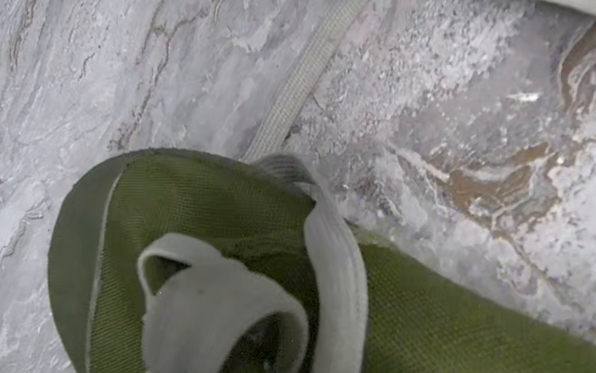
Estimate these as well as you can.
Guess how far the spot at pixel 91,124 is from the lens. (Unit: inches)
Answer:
~9.6 in.
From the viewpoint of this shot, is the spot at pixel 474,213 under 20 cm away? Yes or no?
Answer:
Yes.
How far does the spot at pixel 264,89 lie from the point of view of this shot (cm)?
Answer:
~18.7 cm.
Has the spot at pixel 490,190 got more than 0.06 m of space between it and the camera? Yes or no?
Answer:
Yes.
